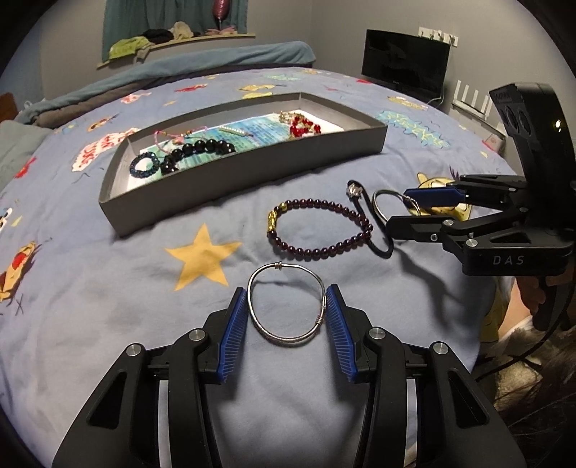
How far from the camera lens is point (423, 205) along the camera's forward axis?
17.4 cm

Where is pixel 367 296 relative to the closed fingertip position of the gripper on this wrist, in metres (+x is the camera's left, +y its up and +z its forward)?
(-0.051, -0.002, 0.003)

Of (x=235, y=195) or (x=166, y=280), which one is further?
(x=235, y=195)

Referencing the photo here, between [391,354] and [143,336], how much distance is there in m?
0.12

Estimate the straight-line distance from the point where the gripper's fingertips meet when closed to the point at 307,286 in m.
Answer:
0.01

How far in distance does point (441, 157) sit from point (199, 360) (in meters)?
0.35

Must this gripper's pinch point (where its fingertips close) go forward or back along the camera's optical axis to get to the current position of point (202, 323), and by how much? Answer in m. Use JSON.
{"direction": "back", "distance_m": 0.019}

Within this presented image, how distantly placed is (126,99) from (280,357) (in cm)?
100.6

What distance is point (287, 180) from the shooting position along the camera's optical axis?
187mm

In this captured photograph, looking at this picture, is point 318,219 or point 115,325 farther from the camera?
point 318,219

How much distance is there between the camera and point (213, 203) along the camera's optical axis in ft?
0.54

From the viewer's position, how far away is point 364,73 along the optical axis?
1.35 meters

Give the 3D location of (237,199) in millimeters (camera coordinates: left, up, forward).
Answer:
(41, 31, 170)

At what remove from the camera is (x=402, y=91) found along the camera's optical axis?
1167 mm

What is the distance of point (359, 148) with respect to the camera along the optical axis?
0.699ft

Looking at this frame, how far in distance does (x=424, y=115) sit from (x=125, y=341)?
27.20 inches

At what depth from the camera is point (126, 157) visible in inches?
8.50

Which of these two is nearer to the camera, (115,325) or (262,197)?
(115,325)

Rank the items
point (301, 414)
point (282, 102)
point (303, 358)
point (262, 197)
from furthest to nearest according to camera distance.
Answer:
point (282, 102) > point (262, 197) > point (303, 358) > point (301, 414)

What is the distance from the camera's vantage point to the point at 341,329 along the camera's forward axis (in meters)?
0.09

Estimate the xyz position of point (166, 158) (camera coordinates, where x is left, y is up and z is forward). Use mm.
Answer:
(134, 88, 206)

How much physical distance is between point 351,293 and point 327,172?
11.4cm

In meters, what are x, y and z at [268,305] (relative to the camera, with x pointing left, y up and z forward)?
(0.012, -0.039, 0.125)

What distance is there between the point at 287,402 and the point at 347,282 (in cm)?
8.2

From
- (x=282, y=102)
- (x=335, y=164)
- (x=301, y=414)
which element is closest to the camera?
(x=301, y=414)

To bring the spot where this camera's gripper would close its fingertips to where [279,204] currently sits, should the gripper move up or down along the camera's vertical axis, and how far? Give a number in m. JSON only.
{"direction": "up", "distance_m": 0.061}

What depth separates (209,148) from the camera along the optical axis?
22.9cm
